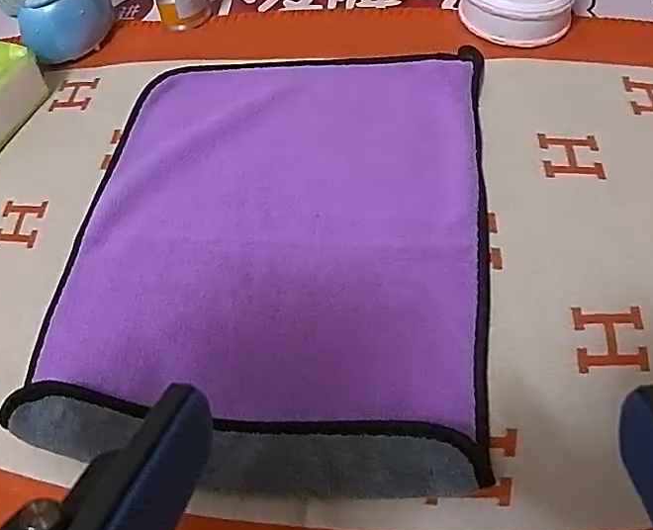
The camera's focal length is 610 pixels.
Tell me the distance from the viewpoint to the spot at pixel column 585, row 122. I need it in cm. About 43.3 cm.
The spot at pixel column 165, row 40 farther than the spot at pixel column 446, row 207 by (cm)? The spot at pixel column 165, row 40 sits 15.3 cm further back.
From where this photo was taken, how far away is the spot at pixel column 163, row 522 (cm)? Maybe 10.2 cm.
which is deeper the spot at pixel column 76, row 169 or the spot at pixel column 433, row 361 The spot at pixel column 76, row 169 is further.
